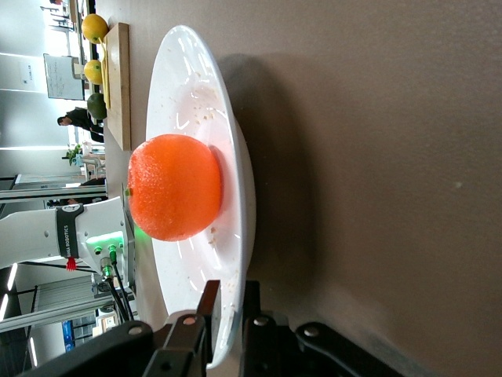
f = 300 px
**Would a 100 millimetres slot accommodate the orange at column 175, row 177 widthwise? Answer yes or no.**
Yes.

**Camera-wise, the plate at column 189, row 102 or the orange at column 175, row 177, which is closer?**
The orange.

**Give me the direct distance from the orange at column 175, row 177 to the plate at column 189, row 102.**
Approximately 78 millimetres.

